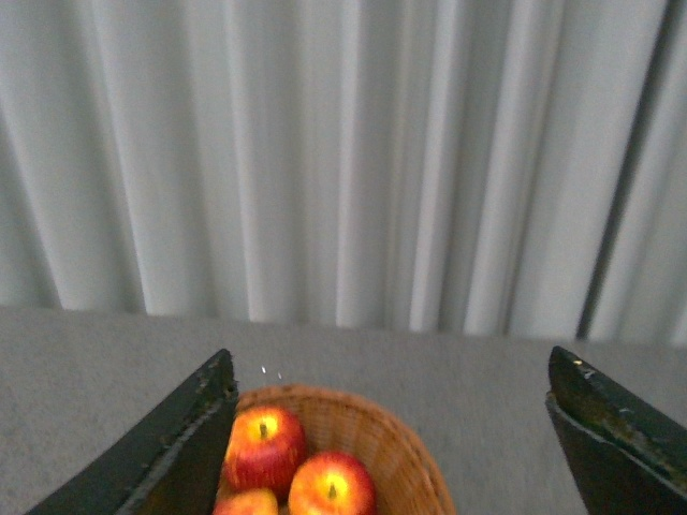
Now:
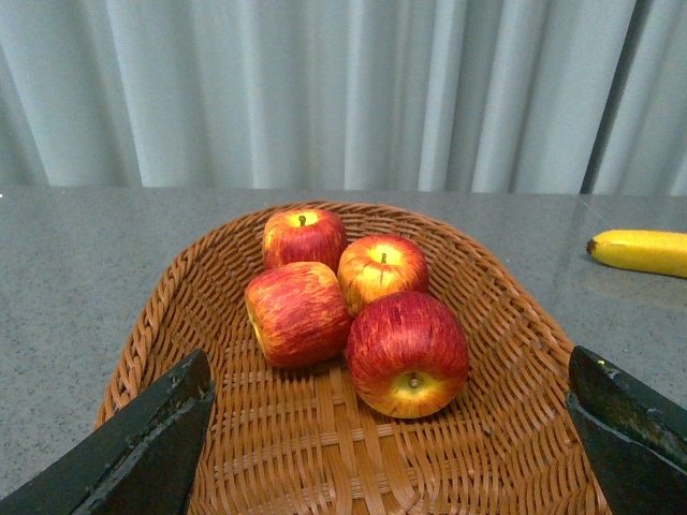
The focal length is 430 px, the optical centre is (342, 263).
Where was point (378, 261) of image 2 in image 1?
[324, 496]
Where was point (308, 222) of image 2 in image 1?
[268, 432]
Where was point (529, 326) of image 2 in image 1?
out of view
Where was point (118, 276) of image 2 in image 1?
[98, 444]
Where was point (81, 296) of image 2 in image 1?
[57, 472]
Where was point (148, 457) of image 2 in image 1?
on the gripper
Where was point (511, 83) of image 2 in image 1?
[499, 237]
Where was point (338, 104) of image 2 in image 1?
[331, 248]
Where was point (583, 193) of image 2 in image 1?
[579, 338]
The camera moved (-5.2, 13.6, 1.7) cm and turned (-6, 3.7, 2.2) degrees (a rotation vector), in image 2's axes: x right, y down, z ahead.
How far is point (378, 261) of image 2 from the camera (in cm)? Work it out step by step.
Same point in image 1: (324, 496)
Lens distortion: small
Corrected for the turn = (324, 496) rotated by (6, -3.7, -2.2) degrees = (305, 442)
Disparity in y = 442 - 261 = 181 px
Pixels from centre = 442 - 263 = 179 px
Depth = (focal length * move down - pixels from centre * move ahead) / disparity = (430 * 13.6 - 179 * 1.7) / 181 = (5848 - 304.3) / 181 = 5543.7 / 181 = 30.6 cm
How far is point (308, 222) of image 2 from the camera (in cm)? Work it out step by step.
Same point in image 1: (268, 432)
Lens distortion: small
Corrected for the turn = (268, 432) rotated by (6, -3.7, -2.2) degrees = (248, 387)
Disparity in y = 387 - 222 = 165 px
Pixels from centre = 387 - 263 = 124 px
Depth = (focal length * move down - pixels from centre * move ahead) / disparity = (430 * 13.6 - 124 * 1.7) / 165 = (5848 - 210.8) / 165 = 5637.2 / 165 = 34.2 cm
